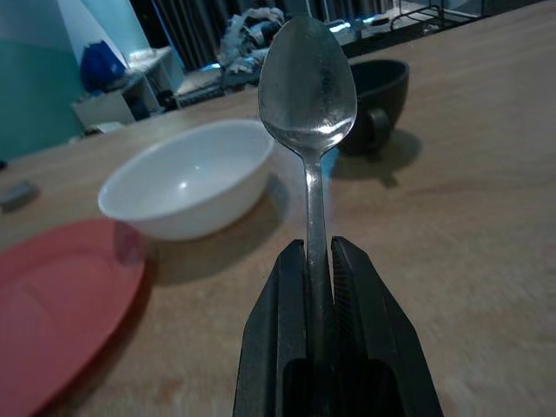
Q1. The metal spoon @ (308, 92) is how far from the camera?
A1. Its depth is about 14.2 cm.

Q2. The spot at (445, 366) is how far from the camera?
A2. Its depth is about 15.7 cm.

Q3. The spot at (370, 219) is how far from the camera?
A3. Its depth is about 25.2 cm.

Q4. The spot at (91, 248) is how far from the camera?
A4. Its depth is about 30.9 cm.

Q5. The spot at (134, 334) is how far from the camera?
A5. Its depth is about 22.5 cm.

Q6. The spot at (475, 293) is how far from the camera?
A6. Its depth is about 18.2 cm.

